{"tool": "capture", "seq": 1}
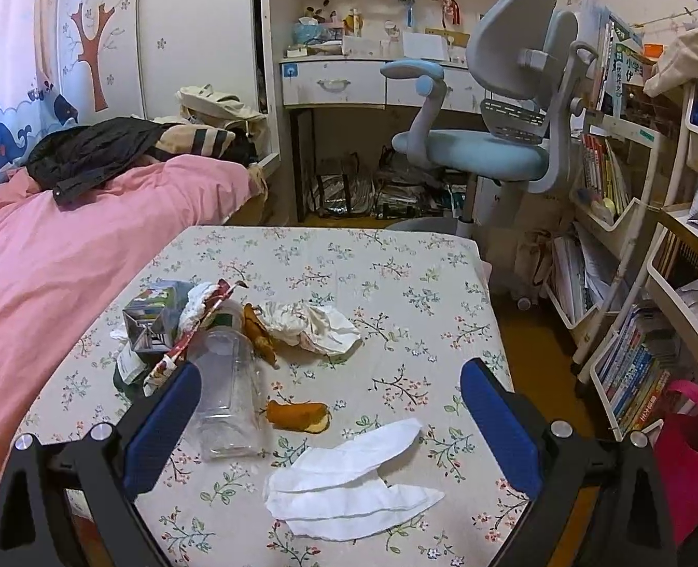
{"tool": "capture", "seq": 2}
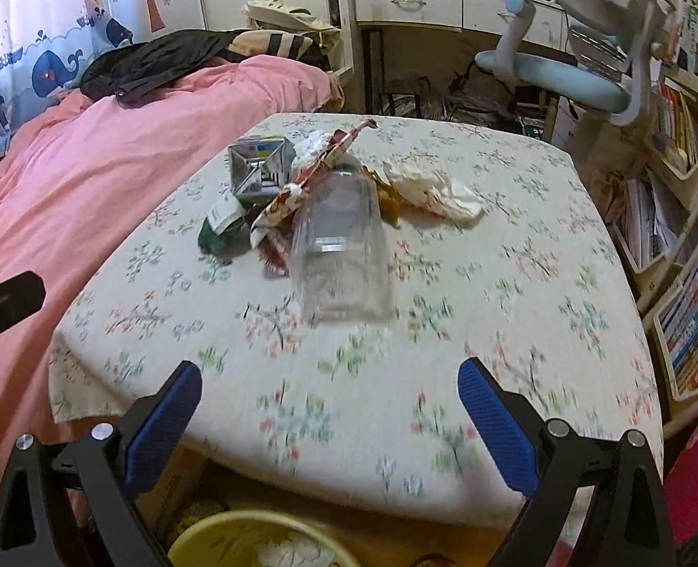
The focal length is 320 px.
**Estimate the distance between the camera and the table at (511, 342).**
188mm

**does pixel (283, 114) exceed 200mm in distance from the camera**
Yes

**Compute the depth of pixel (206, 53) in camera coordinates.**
619mm

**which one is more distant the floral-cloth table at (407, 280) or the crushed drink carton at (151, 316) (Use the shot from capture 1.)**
The floral-cloth table

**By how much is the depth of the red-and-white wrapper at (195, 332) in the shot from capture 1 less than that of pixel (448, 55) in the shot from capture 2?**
1050mm

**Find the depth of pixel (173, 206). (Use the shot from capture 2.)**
314mm

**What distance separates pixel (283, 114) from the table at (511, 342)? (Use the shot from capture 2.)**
514mm

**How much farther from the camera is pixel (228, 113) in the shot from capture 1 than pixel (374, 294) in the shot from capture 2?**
723mm

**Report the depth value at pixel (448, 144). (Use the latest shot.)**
399mm

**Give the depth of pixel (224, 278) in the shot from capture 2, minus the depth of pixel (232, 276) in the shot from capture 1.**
-188mm

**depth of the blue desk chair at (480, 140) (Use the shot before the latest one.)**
639mm

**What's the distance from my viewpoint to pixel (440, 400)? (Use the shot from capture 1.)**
266mm

